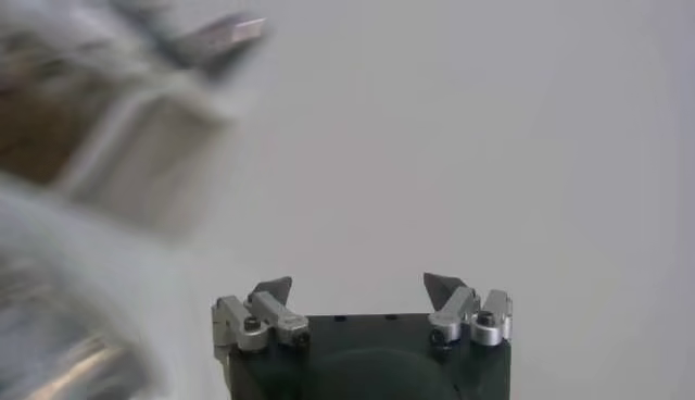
<question>Can you tell me which is farther away, the point at (402, 99) or the point at (468, 95)?</question>
<answer>the point at (402, 99)</answer>
<question>Can you tell me which is farther away, the point at (65, 229) or the point at (510, 150)?</question>
<answer>the point at (65, 229)</answer>
<question>Can you tell me which is farther away, the point at (502, 150) or the point at (651, 244)?</question>
<answer>the point at (502, 150)</answer>
